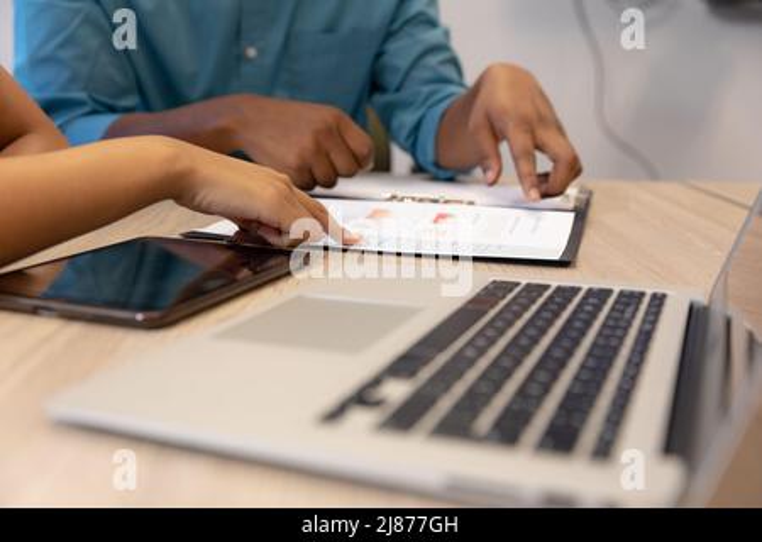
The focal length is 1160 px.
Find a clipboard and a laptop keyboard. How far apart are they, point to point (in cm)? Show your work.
Clipboard: at (439, 199), depth ≈ 91.7 cm
Laptop keyboard: at (522, 366), depth ≈ 50.2 cm
Offset across the image ≈ 9.9 cm
Depth offset = 91.7 - 50.2 = 41.5 cm
Distance = √(offset across the image² + depth offset²) = √(9.9² + 41.5²) = 42.7 cm
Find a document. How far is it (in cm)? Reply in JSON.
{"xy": [441, 229], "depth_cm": 80.7}
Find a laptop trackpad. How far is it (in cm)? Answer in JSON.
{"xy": [322, 324], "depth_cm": 56.4}
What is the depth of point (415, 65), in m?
1.296
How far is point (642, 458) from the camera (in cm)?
43.7
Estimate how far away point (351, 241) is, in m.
0.764
